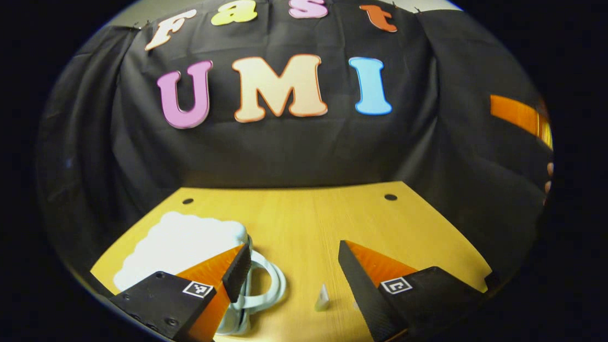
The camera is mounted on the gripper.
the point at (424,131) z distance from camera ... 67.4 centimeters
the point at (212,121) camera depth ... 61.1 centimeters
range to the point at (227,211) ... 57.6 centimeters
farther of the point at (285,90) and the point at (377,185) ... the point at (377,185)
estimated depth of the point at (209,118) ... 60.4 centimeters
